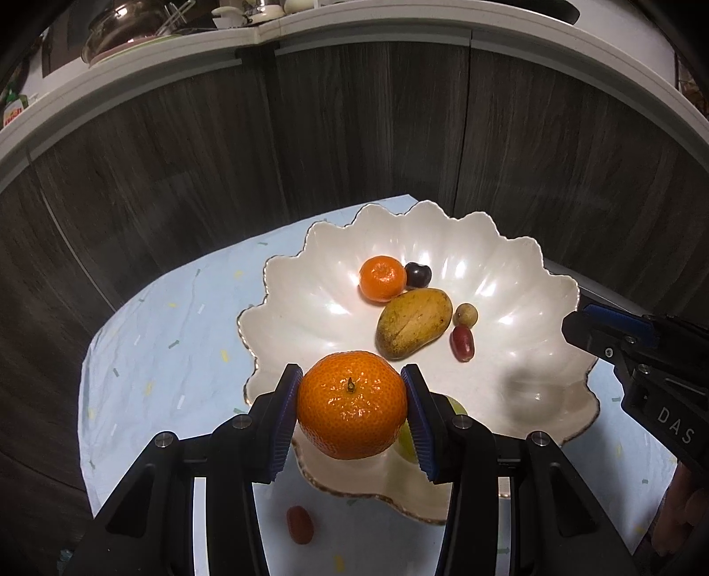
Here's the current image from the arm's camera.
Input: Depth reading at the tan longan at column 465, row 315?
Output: 23cm
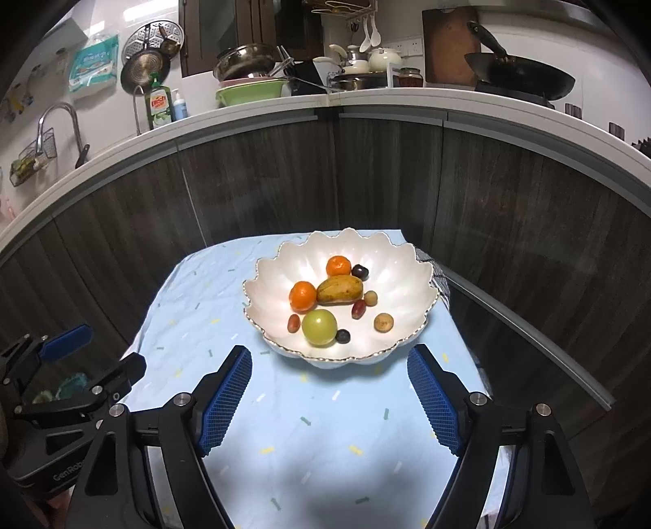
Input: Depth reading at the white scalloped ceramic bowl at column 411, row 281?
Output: 38cm
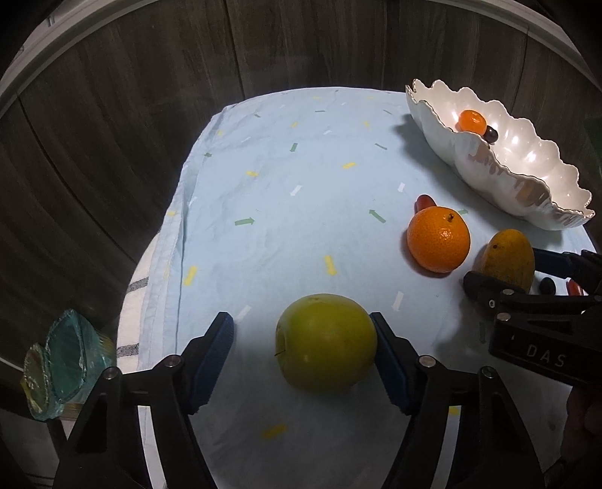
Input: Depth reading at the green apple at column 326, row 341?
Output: 8cm
